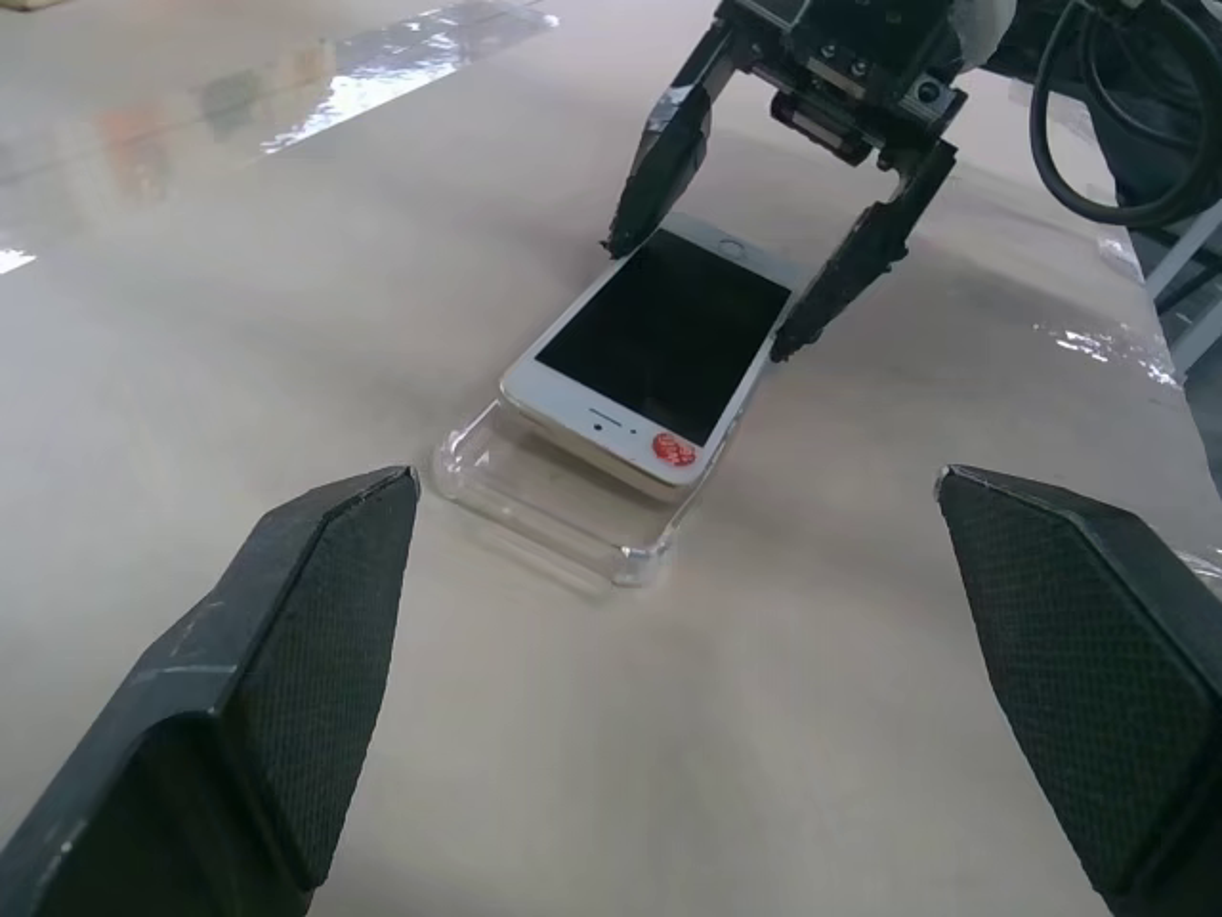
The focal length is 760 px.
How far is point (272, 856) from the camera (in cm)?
6.4
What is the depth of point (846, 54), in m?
0.201
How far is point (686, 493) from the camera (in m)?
0.176
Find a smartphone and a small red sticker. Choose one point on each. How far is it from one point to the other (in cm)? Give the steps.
Smartphone: at (638, 381), depth ≈ 19.5 cm
Small red sticker: at (673, 449), depth ≈ 17.9 cm
Offset across the image ≈ 2.0 cm
Depth offset = 19.5 − 17.9 = 1.6 cm
Straight-line distance = √(offset across the image² + depth offset²) = √(2.0² + 1.6²) = 2.6 cm
